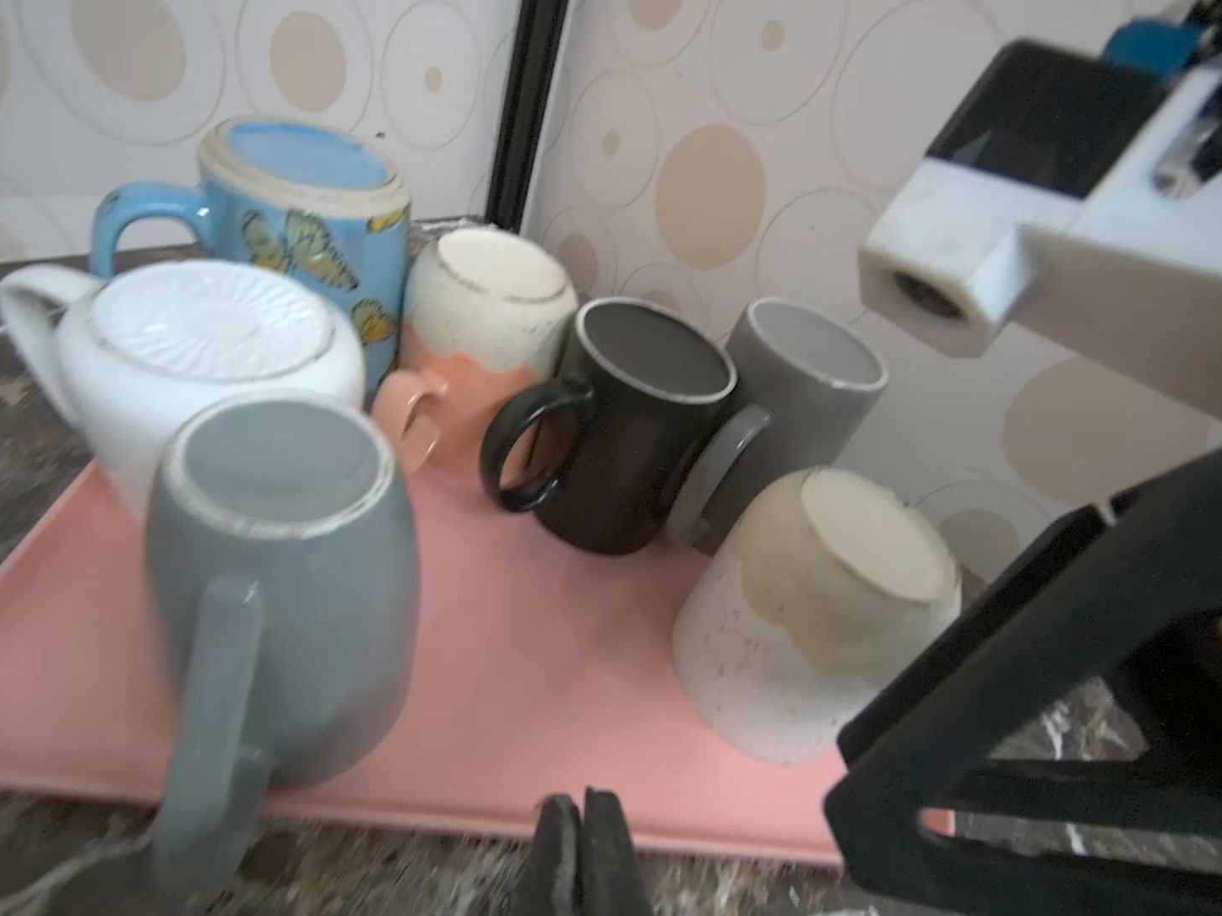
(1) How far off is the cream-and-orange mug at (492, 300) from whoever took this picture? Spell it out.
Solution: twenty-five centimetres
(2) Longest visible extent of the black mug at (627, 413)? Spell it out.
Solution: twelve centimetres
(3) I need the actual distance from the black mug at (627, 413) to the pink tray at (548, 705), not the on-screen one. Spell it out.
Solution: twelve centimetres
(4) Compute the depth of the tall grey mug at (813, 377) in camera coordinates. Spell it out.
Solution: twenty-five centimetres
